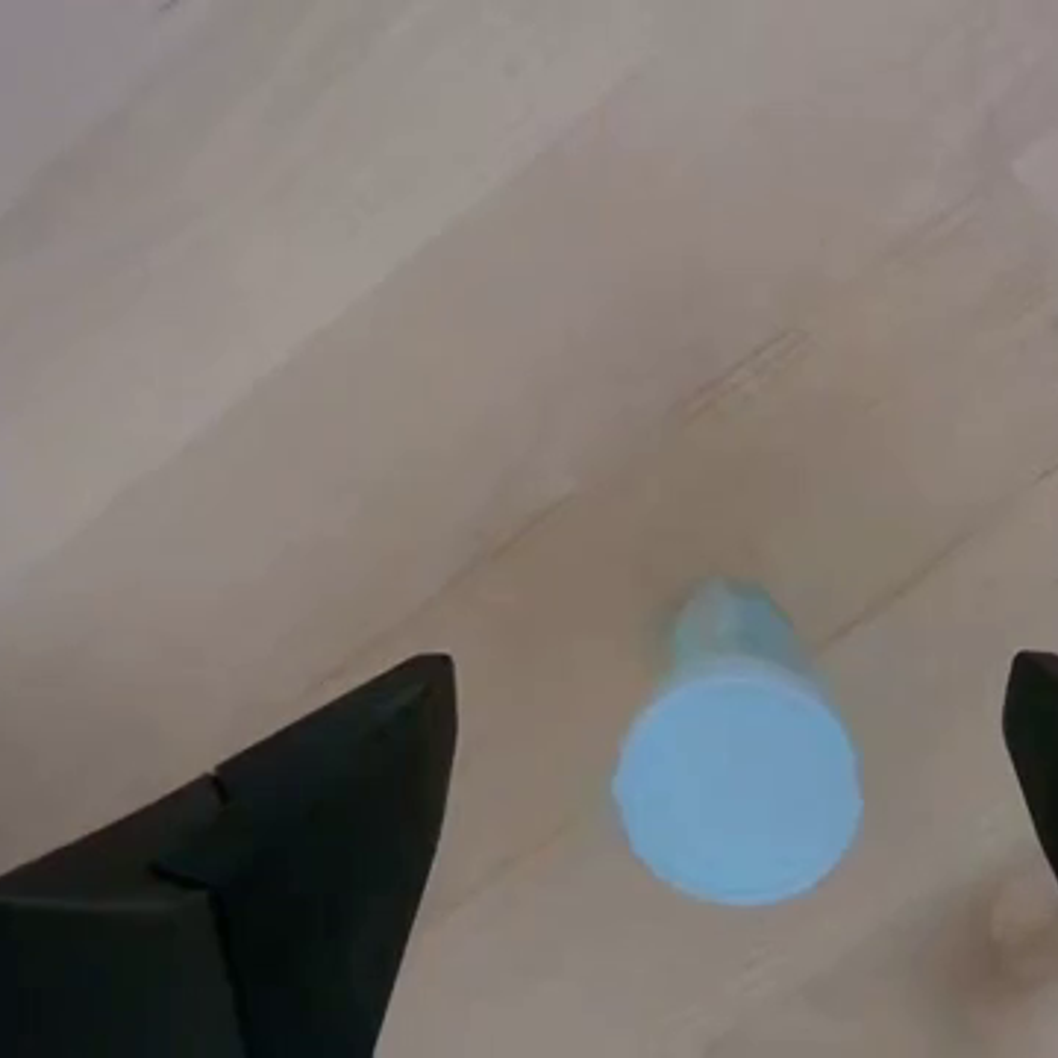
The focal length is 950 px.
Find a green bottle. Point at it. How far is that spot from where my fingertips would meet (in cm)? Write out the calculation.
Where the fingertips would meet: pixel (725, 704), depth ≈ 11.0 cm
Green bottle: pixel (739, 771), depth ≈ 10.1 cm
Forward = object depth - fingertip depth = 10.1 - 11.0 = -0.9 cm
Right of the fingertips ≈ 0.1 cm
Down from the fingertips ≈ 0.6 cm
Distance = √(forward² + right² + down²) = √((-0.9)² + 0.1² + 0.6²) = 1.1 cm
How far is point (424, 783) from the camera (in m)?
0.096
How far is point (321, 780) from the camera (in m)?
0.074
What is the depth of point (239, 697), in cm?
17.0
